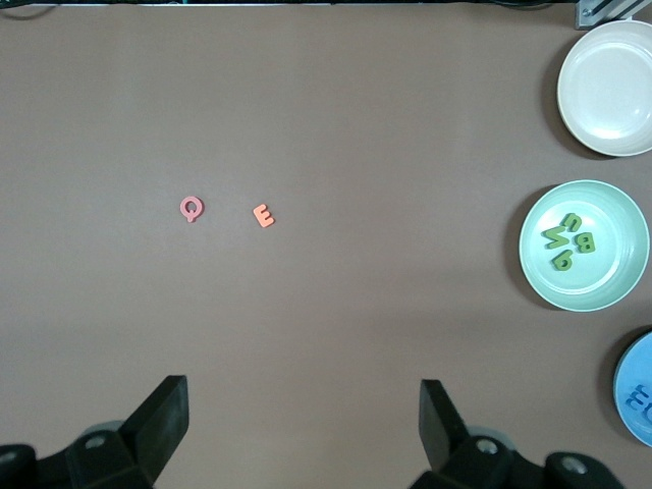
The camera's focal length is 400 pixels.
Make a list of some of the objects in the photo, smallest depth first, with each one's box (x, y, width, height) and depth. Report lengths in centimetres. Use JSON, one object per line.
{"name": "orange letter", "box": [253, 204, 22, 24], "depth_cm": 60.1}
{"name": "white plate", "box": [557, 20, 95, 136], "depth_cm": 60.1}
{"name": "green letter", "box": [561, 213, 21, 19], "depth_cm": 60.2}
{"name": "pink letter", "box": [180, 197, 24, 26], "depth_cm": 60.2}
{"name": "green plate", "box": [520, 180, 130, 132], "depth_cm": 60.2}
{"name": "green letter", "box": [575, 232, 21, 22], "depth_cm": 60.2}
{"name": "green letter", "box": [552, 250, 21, 21], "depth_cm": 60.3}
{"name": "green letter", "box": [543, 226, 26, 24], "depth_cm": 60.3}

